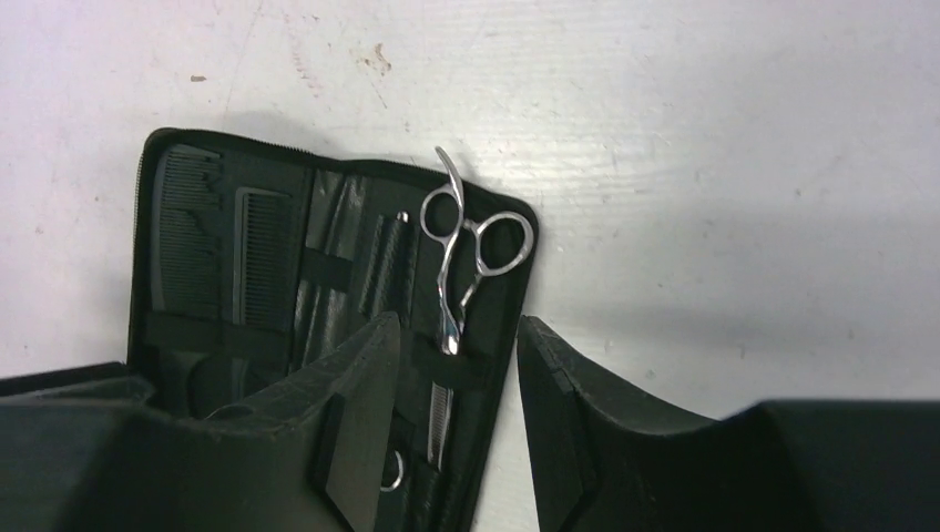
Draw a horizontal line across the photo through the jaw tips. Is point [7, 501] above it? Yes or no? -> No.
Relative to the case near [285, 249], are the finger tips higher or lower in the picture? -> In the picture, the finger tips appear lower than the case near [285, 249].
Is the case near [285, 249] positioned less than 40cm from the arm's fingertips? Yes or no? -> Yes.
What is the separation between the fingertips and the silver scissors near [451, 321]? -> I'd put it at 8.2cm.
